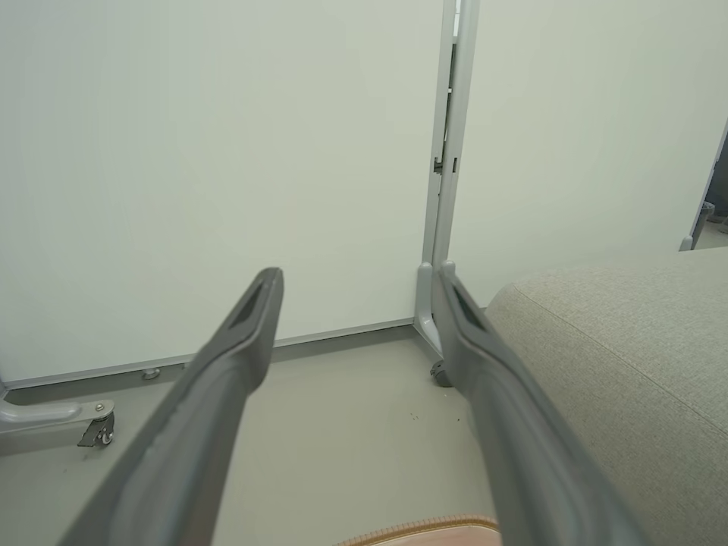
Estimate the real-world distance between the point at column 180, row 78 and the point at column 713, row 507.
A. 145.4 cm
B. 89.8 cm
B. 89.8 cm
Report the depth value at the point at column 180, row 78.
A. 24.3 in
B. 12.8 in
A. 24.3 in
